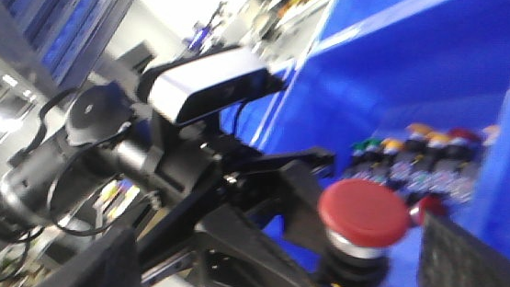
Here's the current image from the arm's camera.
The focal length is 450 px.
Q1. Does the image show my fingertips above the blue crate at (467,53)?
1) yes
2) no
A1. 2

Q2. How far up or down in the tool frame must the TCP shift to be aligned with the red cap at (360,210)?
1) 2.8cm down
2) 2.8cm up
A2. 1

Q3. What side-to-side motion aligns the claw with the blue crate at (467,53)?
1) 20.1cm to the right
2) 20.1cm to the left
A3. 1

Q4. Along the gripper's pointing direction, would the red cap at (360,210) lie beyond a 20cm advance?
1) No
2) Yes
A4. 1

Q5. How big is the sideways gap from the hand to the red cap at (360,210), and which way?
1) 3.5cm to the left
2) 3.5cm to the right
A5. 2

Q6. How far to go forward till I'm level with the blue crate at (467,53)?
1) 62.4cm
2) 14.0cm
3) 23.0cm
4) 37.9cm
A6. 4

